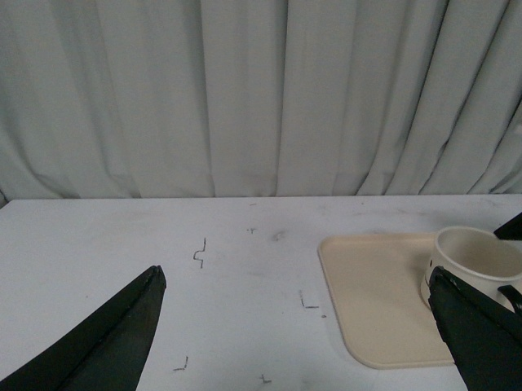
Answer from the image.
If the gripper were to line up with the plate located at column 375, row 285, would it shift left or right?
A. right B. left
A
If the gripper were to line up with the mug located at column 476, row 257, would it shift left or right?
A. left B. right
B
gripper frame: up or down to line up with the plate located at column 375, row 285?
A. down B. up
A
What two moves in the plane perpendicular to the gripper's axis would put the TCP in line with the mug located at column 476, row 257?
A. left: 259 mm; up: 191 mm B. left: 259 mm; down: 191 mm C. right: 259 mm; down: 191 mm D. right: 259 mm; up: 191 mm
C
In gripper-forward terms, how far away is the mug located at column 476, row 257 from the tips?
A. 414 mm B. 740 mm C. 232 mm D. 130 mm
C
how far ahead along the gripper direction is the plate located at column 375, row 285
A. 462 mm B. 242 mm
B
